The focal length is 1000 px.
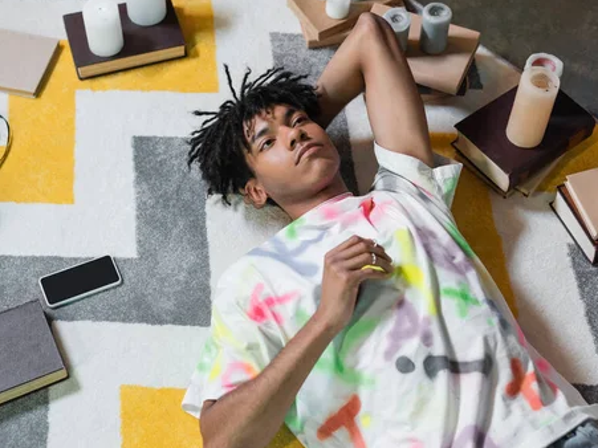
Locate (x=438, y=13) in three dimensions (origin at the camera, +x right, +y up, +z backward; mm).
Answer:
(307, 463, -2210)

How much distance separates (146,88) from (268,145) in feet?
1.79

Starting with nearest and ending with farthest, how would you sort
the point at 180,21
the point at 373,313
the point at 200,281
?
1. the point at 373,313
2. the point at 200,281
3. the point at 180,21

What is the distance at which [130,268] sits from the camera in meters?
1.99

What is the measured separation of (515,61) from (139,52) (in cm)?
87

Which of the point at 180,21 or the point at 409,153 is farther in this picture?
the point at 180,21

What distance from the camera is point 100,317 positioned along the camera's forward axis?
192 centimetres

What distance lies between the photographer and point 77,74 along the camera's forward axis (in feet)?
7.46

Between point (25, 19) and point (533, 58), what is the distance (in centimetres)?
118

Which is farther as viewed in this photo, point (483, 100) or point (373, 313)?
point (483, 100)

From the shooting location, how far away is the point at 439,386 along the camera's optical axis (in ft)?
5.29

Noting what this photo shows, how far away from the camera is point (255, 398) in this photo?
1.58 m

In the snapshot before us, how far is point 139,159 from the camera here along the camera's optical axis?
84.7 inches

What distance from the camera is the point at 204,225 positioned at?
6.76ft

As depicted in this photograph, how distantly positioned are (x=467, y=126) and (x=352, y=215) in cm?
47

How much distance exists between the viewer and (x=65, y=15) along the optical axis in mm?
2327

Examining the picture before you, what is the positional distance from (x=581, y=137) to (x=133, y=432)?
1127 millimetres

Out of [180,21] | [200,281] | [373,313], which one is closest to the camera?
[373,313]

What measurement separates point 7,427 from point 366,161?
920 millimetres

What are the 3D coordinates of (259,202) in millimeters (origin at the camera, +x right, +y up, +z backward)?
(-76, 42, -1915)

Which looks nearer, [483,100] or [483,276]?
[483,276]

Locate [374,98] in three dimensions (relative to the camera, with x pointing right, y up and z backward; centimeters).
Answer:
(15, 25, -197)

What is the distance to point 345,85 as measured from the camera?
2019 millimetres
